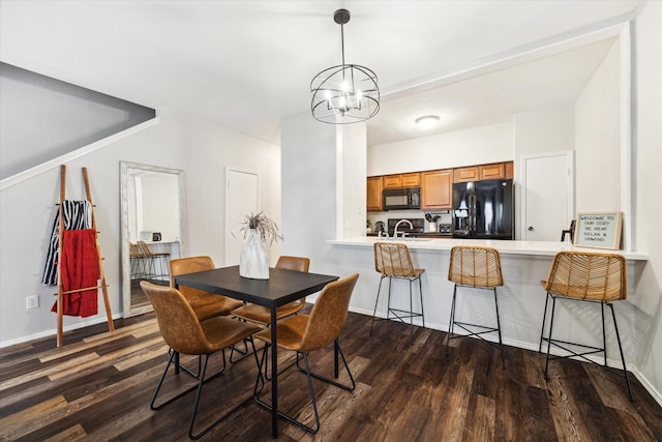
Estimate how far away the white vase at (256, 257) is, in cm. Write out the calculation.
Endpoints: (254, 228), (254, 279)
True size ≈ 39.0 cm
Size in pixels = 279 - 228 = 51 px
Focal length ≈ 280 px
Distance = focal length × true size / size in pixels = 280 × 39.0 / 51 = 214.1 cm
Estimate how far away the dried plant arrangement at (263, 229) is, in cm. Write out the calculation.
Endpoints: (241, 222), (283, 239)
True size ≈ 36.0 cm
Size in pixels = √((283 - 241)² + (239 - 222)²) = 45 px
Distance = focal length × true size / size in pixels = 280 × 36.0 / 45 = 224.0 cm
